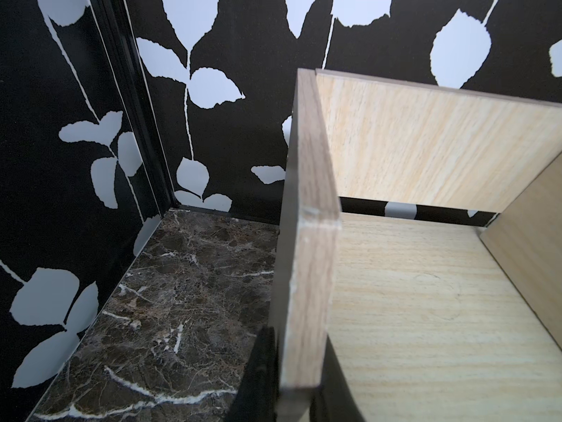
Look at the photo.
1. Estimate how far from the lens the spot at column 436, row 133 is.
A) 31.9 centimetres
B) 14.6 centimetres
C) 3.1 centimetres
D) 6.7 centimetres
B
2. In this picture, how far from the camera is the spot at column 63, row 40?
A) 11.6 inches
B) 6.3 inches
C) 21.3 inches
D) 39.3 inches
A
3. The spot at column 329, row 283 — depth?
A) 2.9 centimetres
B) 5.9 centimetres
B
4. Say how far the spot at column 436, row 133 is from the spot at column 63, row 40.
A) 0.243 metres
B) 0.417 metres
B
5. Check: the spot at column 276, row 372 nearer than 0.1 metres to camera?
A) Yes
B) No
A
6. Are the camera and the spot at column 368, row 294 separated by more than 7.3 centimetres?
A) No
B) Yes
B
